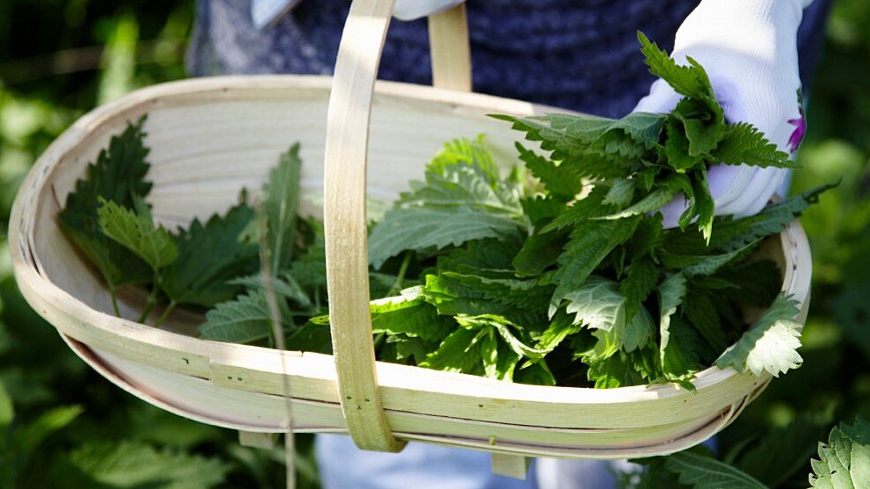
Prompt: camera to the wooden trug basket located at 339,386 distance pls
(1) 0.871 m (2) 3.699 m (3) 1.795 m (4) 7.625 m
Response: (1)

